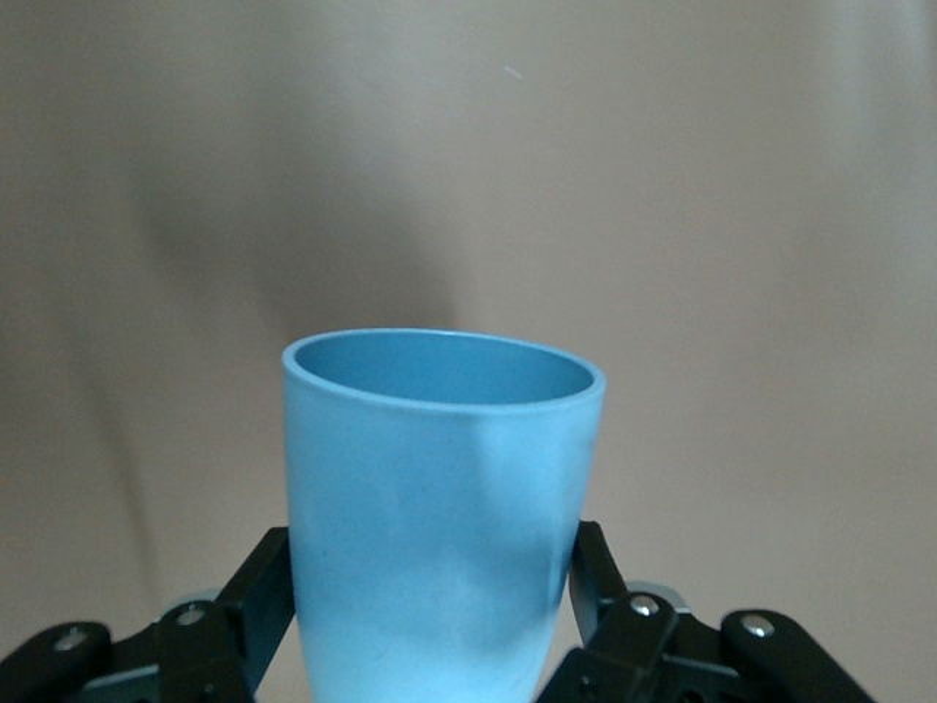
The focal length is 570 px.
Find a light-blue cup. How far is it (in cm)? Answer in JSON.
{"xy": [441, 445], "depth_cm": 10.8}
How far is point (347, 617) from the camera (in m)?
0.122
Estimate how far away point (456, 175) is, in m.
0.297
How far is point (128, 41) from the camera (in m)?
0.282
